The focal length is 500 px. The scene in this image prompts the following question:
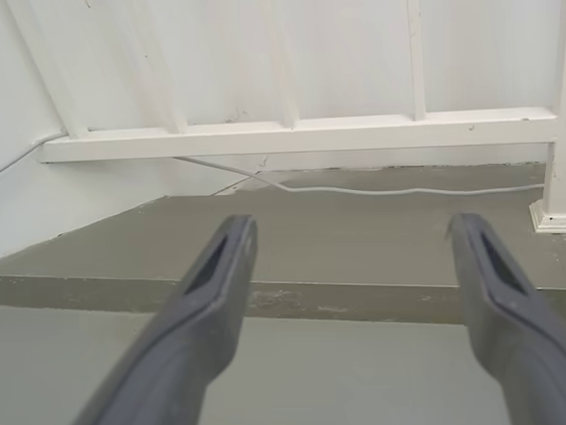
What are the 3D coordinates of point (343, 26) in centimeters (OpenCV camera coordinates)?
(10.7, -32.7, 84.9)

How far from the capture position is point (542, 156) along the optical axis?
2.749 ft

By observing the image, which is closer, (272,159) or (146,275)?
(146,275)

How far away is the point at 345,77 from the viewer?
90.0cm

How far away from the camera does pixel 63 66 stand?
2.708 feet

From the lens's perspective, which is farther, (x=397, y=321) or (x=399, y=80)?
(x=399, y=80)

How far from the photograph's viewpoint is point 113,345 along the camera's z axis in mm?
794

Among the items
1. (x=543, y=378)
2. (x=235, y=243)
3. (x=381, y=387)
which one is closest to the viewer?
(x=543, y=378)

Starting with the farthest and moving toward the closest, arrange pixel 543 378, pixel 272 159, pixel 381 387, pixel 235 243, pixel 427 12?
pixel 272 159 → pixel 427 12 → pixel 381 387 → pixel 235 243 → pixel 543 378

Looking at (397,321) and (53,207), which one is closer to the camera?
(397,321)

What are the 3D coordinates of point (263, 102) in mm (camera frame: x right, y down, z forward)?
(-38, -216, 979)

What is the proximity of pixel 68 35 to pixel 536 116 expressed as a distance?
28.81 inches

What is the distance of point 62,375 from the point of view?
76.8 cm

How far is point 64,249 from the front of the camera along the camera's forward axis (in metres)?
0.92

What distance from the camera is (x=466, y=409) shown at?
567 millimetres

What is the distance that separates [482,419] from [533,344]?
1.835 ft

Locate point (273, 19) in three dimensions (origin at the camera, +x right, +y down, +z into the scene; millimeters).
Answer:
(-13, -259, 658)

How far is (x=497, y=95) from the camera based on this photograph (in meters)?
0.84

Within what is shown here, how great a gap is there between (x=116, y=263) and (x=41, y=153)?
233mm

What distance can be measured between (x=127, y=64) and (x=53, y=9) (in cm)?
14.1

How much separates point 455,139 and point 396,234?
18.0 cm

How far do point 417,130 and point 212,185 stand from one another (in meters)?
0.48

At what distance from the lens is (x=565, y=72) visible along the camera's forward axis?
0.57m
